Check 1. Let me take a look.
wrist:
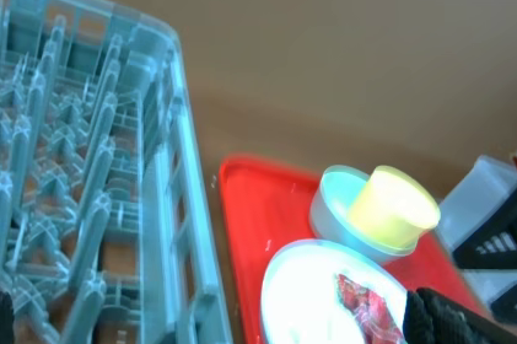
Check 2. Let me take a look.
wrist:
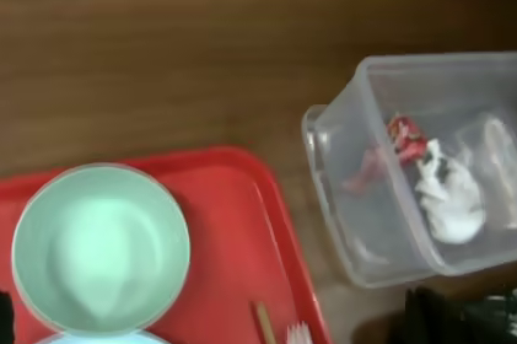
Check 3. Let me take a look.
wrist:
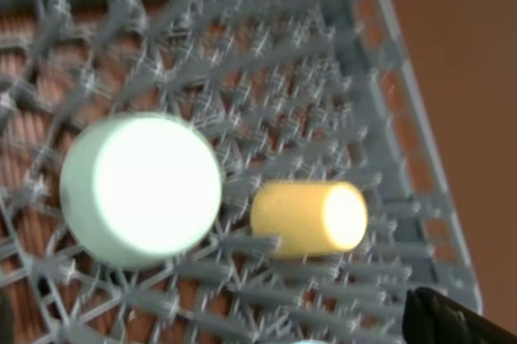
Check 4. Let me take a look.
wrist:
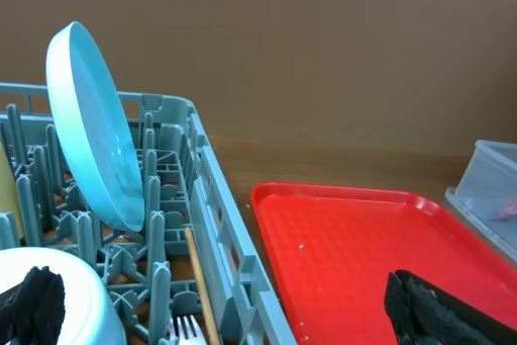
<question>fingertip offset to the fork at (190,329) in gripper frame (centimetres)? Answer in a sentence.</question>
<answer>In the tool frame, the fork at (190,329) is offset from the fingertips by 2.5 centimetres left, 13.6 centimetres down and 9.4 centimetres forward.</answer>
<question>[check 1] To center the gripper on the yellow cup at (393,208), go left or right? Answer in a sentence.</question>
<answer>With the gripper as reference, the yellow cup at (393,208) sits to the right.</answer>
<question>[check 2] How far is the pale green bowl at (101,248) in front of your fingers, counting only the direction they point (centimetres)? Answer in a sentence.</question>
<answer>The along-axis distance from the fingertips to the pale green bowl at (101,248) works out to 18.7 centimetres.</answer>
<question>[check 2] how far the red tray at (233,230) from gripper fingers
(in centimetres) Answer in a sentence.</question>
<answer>From the fingertips, the distance to the red tray at (233,230) comes to 26.5 centimetres.</answer>
